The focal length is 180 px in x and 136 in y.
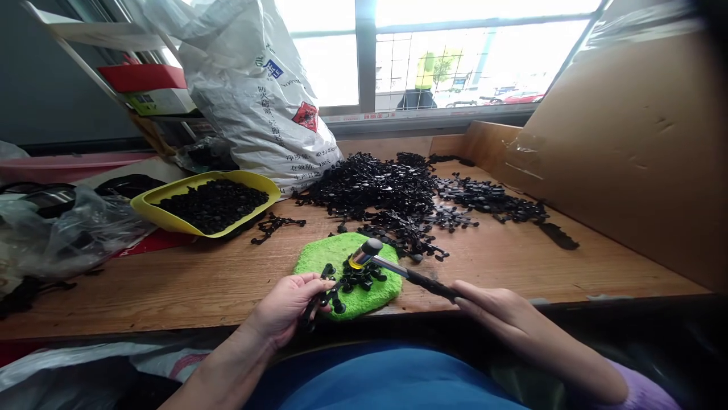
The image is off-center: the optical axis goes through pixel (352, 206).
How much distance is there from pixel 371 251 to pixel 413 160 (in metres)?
0.622

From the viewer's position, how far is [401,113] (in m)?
0.749

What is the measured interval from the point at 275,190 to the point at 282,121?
24.1 cm

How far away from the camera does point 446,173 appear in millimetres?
702

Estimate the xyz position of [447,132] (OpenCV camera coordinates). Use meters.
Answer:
(0.435, -0.451, 0.820)

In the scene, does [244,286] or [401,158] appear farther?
[401,158]

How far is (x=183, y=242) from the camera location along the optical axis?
0.436 metres

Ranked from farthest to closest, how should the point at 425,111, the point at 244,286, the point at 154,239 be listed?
the point at 425,111 > the point at 154,239 > the point at 244,286

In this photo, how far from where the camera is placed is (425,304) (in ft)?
0.901

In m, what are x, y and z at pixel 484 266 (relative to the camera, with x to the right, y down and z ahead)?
(0.240, 0.146, 0.325)

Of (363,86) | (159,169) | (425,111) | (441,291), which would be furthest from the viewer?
(425,111)

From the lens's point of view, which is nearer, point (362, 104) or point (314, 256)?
point (314, 256)

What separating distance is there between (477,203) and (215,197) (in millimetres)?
718

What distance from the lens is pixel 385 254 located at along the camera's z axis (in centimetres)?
32.9

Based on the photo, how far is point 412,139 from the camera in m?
0.843

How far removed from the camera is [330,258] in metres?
0.333

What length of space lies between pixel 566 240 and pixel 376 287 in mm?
417

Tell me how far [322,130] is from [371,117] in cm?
30.3

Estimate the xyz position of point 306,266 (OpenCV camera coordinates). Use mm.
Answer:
(-82, 143, 317)

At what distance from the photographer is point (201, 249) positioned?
41.3cm

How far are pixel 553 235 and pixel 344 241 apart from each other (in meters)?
0.447

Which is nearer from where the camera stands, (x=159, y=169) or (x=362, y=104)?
(x=159, y=169)

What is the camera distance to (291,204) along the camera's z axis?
0.559 meters
